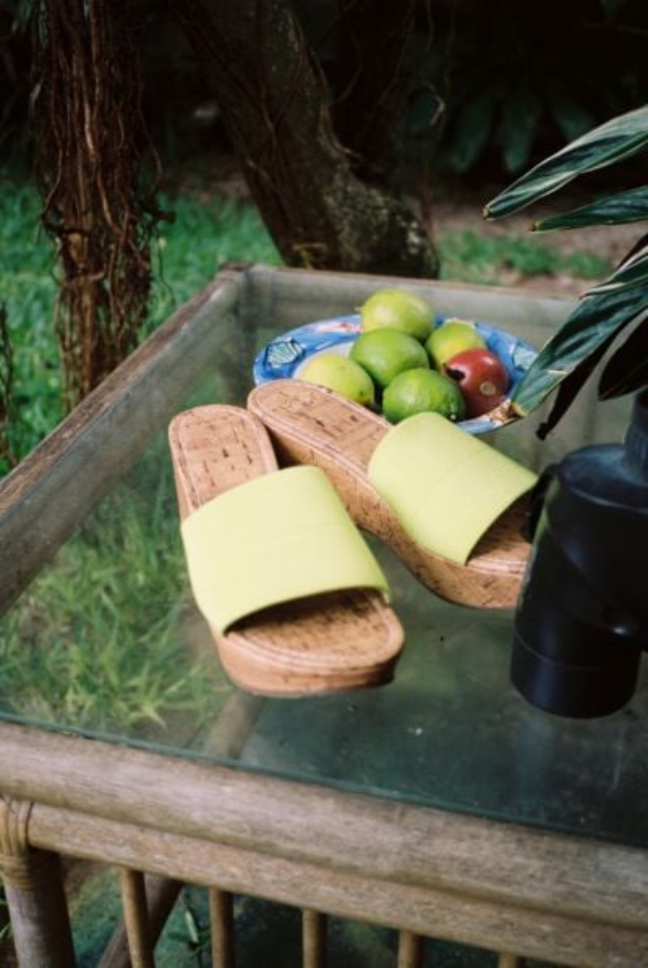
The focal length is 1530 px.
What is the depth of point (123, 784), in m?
0.809
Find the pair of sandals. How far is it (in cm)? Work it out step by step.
Location: (315, 541)
Edges: (185, 541), (522, 518)
Size in pixels = sqrt((522 - 185)**2 + (541 - 518)**2) = 338 px
Actual size ~ 19.7 cm
Distance from the camera = focal length * actual size / size in pixels = 1530 * 19.7 / 338 = 89.2 cm
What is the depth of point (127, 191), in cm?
126.7
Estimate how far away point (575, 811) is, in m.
0.826
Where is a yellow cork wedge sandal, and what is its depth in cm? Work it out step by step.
Location: (276, 564)
Edges: (188, 411), (350, 687)
Size in pixels = sqrt((350 - 188)**2 + (687 - 411)**2) = 320 px
Actual size ~ 17.7 cm
Distance from the camera = focal length * actual size / size in pixels = 1530 * 17.7 / 320 = 84.6 cm
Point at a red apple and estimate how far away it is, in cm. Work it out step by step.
Location: (478, 379)
Edges: (462, 352), (494, 407)
Size in pixels = sqrt((494 - 462)**2 + (407 - 352)**2) = 64 px
Actual size ~ 4.5 cm
Distance from the camera = focal length * actual size / size in pixels = 1530 * 4.5 / 64 = 107.6 cm
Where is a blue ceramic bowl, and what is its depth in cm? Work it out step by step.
Location: (347, 332)
Edges: (263, 348), (525, 371)
Size in pixels = sqrt((525 - 263)**2 + (371 - 348)**2) = 263 px
Actual size ~ 19.6 cm
Distance from the camera = focal length * actual size / size in pixels = 1530 * 19.6 / 263 = 114.0 cm
